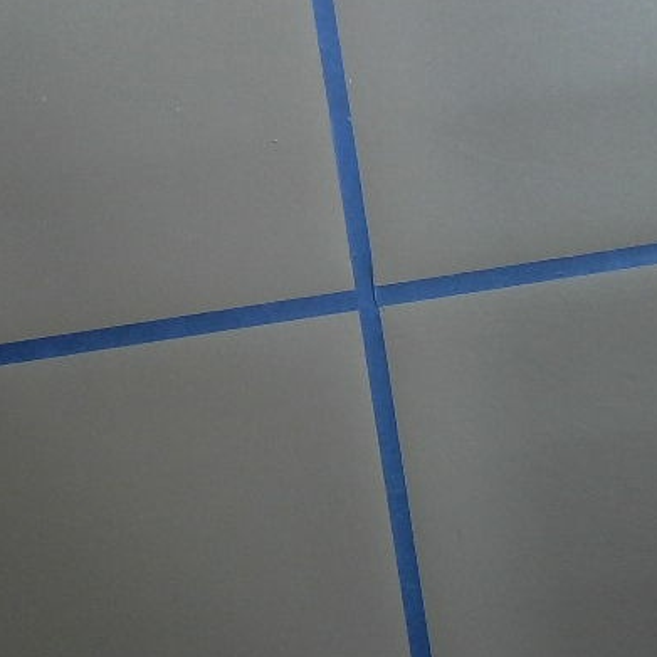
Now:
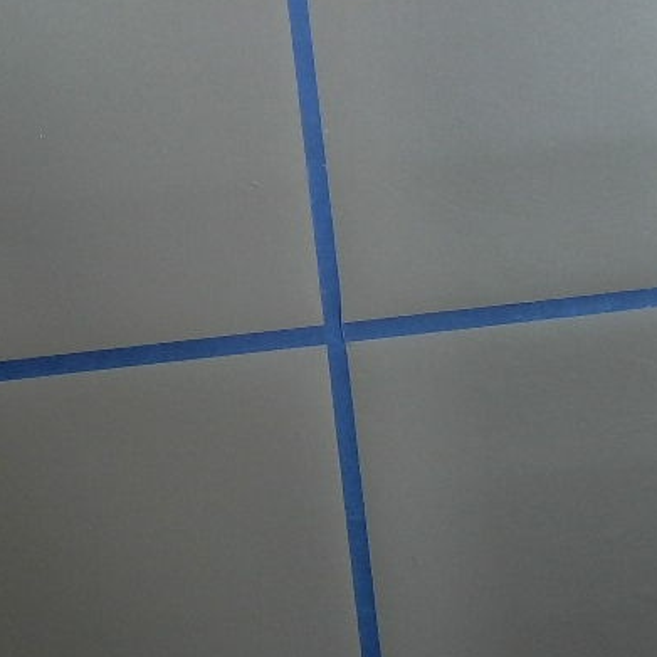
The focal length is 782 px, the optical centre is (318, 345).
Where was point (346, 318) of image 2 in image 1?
[379, 281]
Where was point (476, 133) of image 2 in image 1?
[510, 77]
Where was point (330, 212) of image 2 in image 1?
[357, 169]
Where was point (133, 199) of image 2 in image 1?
[146, 162]
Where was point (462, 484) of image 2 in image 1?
[507, 451]
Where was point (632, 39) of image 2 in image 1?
out of view
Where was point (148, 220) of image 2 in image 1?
[163, 185]
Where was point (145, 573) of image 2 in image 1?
[178, 558]
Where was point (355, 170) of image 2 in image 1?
[382, 122]
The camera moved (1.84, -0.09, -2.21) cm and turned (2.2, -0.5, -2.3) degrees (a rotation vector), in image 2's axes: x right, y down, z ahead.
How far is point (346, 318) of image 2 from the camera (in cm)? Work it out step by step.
Same point in image 1: (379, 281)
Lens distortion: small
With the camera's turn undone = (379, 281) rotated by (-2.2, 0.5, 2.3) degrees = (388, 314)
Disparity in x = 388 - 346 = 42 px
Pixels from centre = 388 - 318 = 70 px
Depth = (focal length * move right - pixels from centre * move ahead) / disparity = (782 * 1.84 - 70 * (-2.21)) / 42 = (1438.88 - (-154.7)) / 42 = 1593.58 / 42 = 37.9 cm
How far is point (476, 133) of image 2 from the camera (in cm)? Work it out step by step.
Same point in image 1: (510, 77)
Lens distortion: small
With the camera's turn undone = (510, 77) rotated by (-2.2, 0.5, 2.3) degrees = (525, 118)
Disparity in x = 525 - 476 = 49 px
Pixels from centre = 525 - 318 = 207 px
Depth = (focal length * move right - pixels from centre * move ahead) / disparity = (782 * 1.84 - 207 * (-2.21)) / 49 = (1438.88 - (-457.47)) / 49 = 1896.35 / 49 = 38.7 cm
